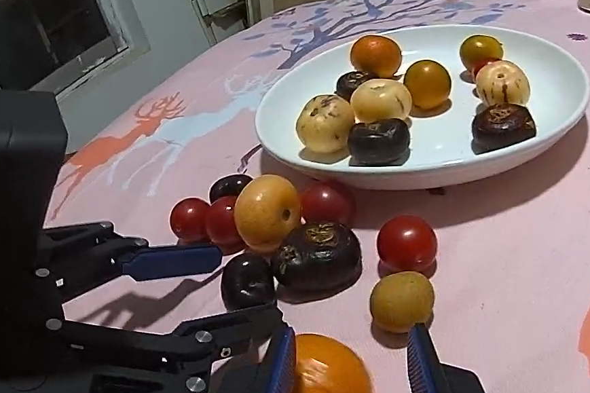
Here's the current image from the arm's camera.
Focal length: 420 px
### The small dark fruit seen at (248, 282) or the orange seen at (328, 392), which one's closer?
The orange

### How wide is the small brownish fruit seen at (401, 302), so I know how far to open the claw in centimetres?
2.8 centimeters

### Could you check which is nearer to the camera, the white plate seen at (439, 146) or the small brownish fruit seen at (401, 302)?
The small brownish fruit

